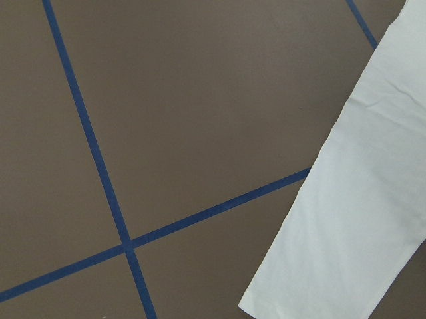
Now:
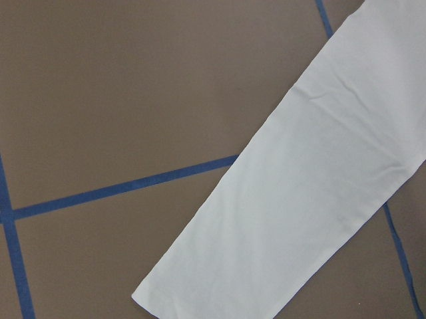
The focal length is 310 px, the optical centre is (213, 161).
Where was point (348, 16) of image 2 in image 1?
[389, 25]
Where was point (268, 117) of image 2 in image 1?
[331, 130]
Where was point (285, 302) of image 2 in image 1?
[377, 299]
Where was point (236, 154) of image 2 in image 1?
[308, 167]
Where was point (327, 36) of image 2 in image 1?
[372, 47]
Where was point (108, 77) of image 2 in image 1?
[189, 118]
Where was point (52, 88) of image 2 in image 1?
[146, 134]
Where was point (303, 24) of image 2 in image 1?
[348, 41]
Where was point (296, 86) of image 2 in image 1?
[352, 98]
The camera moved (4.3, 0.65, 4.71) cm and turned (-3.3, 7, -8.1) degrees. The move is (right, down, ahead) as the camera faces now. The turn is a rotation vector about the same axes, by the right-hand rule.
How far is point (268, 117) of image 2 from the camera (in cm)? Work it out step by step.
Same point in image 1: (331, 130)
Lens distortion: small
Without the rotation = (331, 130) rotated by (3.3, -7, 8.1) degrees = (294, 127)
Disparity in x = 294 − 268 = 26 px
Pixels from centre = 294 − 213 = 81 px
Depth = (focal length × move right − pixels from centre × move ahead) ÷ disparity = (310 × 4.3 − 81 × 4.71) ÷ 26 = (1333 − 381.51) ÷ 26 = 951.49 ÷ 26 = 36.6 cm
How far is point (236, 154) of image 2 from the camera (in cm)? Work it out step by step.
Same point in image 1: (308, 167)
Lens distortion: small
Without the rotation = (308, 167) rotated by (3.3, -7, 8.1) degrees = (267, 160)
Disparity in x = 267 − 236 = 31 px
Pixels from centre = 267 − 213 = 54 px
Depth = (focal length × move right − pixels from centre × move ahead) ÷ disparity = (310 × 4.3 − 54 × 4.71) ÷ 31 = (1333 − 254.34) ÷ 31 = 1078.66 ÷ 31 = 34.8 cm
